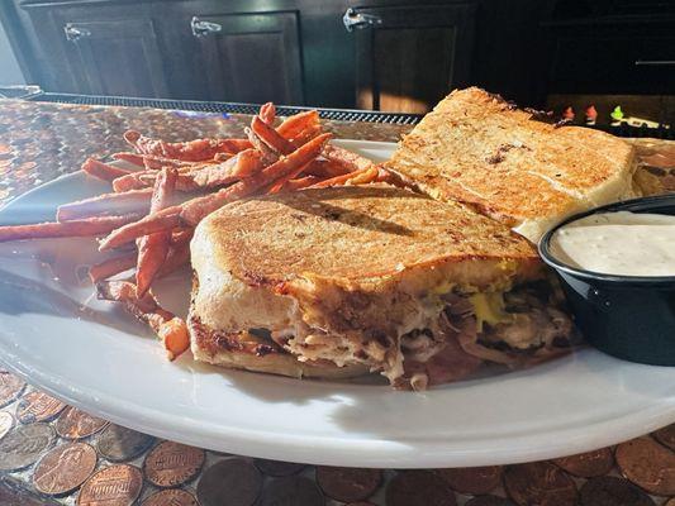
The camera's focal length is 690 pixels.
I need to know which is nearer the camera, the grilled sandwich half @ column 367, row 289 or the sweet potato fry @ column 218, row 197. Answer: The grilled sandwich half, by the look of it.
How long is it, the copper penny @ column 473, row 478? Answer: Around 1.9 cm long.
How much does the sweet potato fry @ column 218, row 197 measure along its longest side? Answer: I'd say 9.9 cm.
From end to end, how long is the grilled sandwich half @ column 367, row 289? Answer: I'd put the grilled sandwich half @ column 367, row 289 at 11.6 cm.
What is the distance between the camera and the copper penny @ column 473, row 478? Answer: Approximately 20.6 cm.
